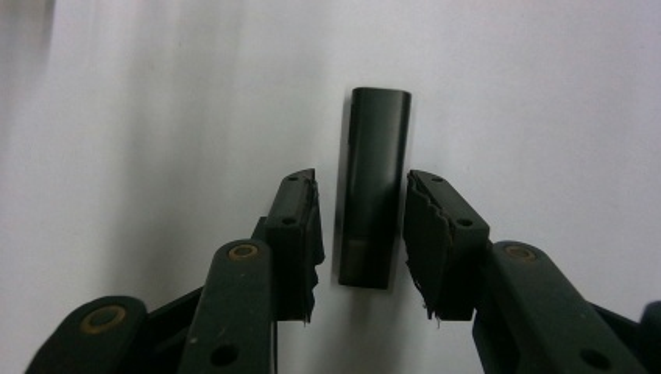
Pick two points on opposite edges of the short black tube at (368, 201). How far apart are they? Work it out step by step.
True span ≈ 6.2 cm
Edges: (359, 287), (380, 89)
Span in pixels = √((380 - 359)² + (287 - 89)²) = 199 px
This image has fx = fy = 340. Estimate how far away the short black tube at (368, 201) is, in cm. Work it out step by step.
Depth = focal length · true span / span in pixels = 340 · 6.2 / 199 = 10.6 cm
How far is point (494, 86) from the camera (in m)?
0.11
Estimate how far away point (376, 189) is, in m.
0.10
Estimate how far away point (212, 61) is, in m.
0.11
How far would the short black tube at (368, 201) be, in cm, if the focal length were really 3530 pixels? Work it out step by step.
Depth = focal length · true span / span in pixels = 3530 · 6.2 / 199 = 110.0 cm
